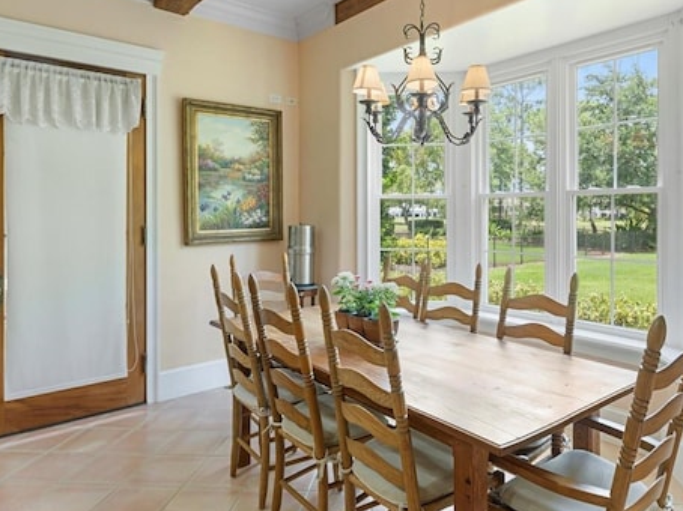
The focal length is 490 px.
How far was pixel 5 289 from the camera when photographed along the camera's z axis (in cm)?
327

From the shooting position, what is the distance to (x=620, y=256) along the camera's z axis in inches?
113

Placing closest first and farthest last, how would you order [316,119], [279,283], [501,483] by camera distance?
1. [501,483]
2. [279,283]
3. [316,119]

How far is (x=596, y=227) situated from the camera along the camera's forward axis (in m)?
2.99

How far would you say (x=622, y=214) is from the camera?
2850mm

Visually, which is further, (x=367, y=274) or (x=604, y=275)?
(x=367, y=274)

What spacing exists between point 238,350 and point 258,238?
1813 millimetres

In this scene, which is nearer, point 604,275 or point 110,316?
point 604,275

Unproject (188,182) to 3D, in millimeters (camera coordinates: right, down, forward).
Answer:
(-1113, -550, 3774)

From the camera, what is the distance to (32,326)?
3.37m

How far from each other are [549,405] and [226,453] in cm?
206

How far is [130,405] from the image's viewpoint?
3.74m

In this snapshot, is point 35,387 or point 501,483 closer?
point 501,483

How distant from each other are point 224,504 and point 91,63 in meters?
2.84

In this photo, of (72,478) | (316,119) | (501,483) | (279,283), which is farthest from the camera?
(316,119)

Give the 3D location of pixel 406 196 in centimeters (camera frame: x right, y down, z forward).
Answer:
(53, -48, 391)

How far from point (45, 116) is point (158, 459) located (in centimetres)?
222

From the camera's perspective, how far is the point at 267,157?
13.5 ft

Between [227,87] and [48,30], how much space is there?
3.84 ft

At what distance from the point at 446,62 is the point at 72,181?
2686 millimetres

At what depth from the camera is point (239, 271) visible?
4097 millimetres

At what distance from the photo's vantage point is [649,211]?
2.72 metres

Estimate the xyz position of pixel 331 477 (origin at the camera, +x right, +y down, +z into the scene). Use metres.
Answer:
(-0.04, 1.17, 2.70)
